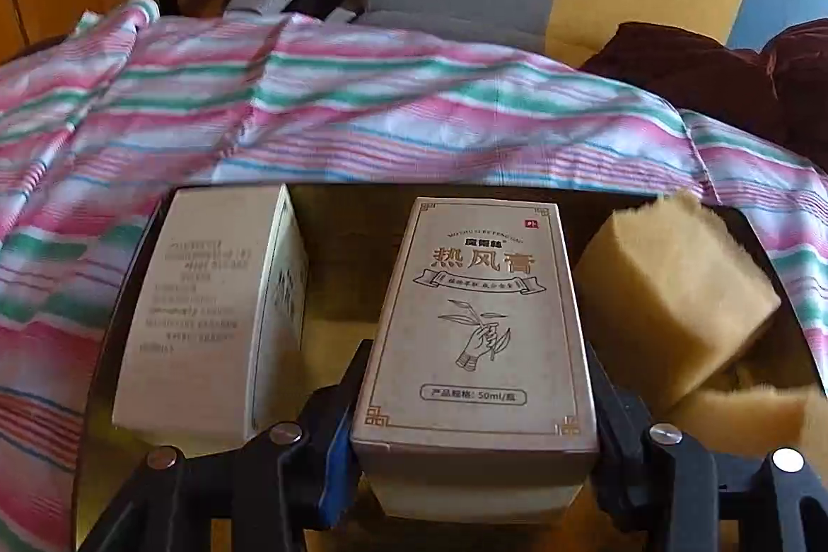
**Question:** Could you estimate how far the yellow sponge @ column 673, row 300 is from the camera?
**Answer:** about 13.8 centimetres

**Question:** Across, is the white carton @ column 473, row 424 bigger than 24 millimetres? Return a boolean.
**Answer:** true

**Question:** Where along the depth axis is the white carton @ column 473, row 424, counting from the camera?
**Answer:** about 8.4 centimetres

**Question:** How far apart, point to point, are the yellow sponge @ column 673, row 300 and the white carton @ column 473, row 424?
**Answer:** about 8.9 centimetres

